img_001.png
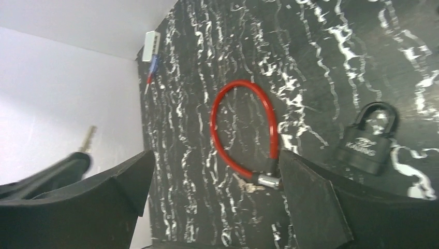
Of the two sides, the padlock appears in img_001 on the right.
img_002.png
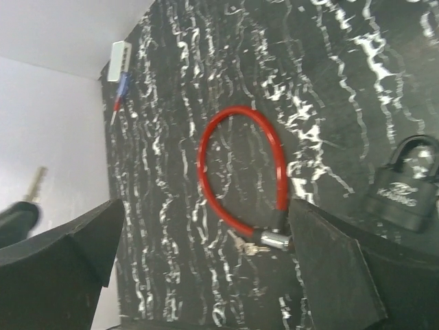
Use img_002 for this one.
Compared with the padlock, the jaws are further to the left in the image.
